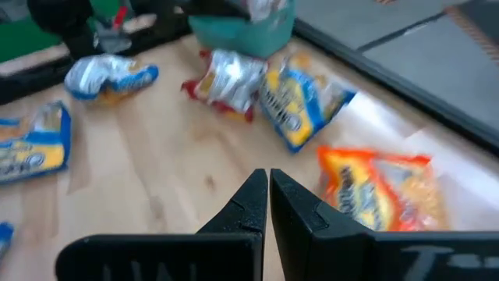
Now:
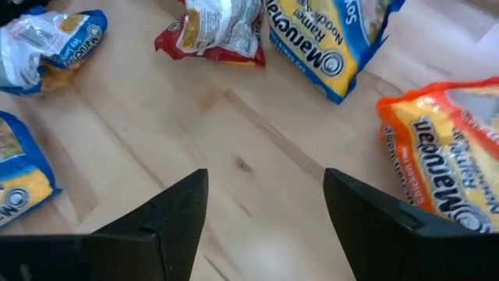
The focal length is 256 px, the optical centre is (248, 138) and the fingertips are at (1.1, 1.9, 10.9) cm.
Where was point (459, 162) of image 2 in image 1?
[362, 197]
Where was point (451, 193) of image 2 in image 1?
[347, 214]
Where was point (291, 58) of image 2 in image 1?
[267, 117]
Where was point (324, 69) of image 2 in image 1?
[287, 124]
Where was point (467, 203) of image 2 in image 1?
[358, 220]
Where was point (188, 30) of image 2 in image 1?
[204, 82]
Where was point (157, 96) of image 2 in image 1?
[169, 125]
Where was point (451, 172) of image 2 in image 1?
[353, 202]
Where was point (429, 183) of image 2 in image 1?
[337, 207]
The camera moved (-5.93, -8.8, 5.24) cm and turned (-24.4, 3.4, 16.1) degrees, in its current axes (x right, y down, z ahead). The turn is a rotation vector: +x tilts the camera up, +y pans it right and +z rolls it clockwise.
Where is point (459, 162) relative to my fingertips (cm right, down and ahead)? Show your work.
Match in image 1: (362, 197)
Lens distortion: small
With the camera's turn undone = (362, 197) rotated by (24.4, -3.4, -16.1) degrees = (343, 56)
Shift in x = 343 − 459 = -116 px
Pixels from centre = 343 − 248 = 95 px
Depth = (focal length × move right − pixels from centre × move ahead) ÷ shift = (256 × (-5.93) − 95 × 5.24) ÷ (-116) = (-1518.08 − 497.8) ÷ (-116) = -2015.88 ÷ (-116) = 17.4 cm
Right of the camera ≈ 14.6 cm
Down from the camera ≈ 1.7 cm
From the fingertips = (right, down, depth) − fingertips = (14.6, 1.7, 17.4) − (1.1, 1.9, 10.9) = (13.5, -0.2, 6.5) cm
Would closing now pinch that exact spot? no
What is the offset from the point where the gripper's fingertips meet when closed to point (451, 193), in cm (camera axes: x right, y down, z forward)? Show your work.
Match in image 1: (347, 214)
Lens distortion: small
With the camera's turn undone = (347, 214) rotated by (24.4, -3.4, -16.1) degrees = (330, 76)
Shift in x = 330 − 451 = -121 px
Pixels from centre = 330 − 248 = 82 px
Depth = (focal length × move right − pixels from centre × move ahead) ÷ shift = (256 × (-5.93) − 82 × 5.24) ÷ (-121) = (-1518.08 − 429.68) ÷ (-121) = -1947.76 ÷ (-121) = 16.1 cm
Right of the camera = (x − centre x) × depth ÷ focal length = (451 − 248) × 16.1 ÷ 256 = 12.8 cm
Down from the camera = (y − centre y) × depth ÷ focal length = (193 − 138) × 16.1 ÷ 256 = 3.5 cm
From the fingertips = (right, down, depth) − fingertips = (12.8, 3.5, 16.1) − (1.1, 1.9, 10.9) = (11.7, 1.6, 5.2) cm
Would closing now pinch that exact spot? no
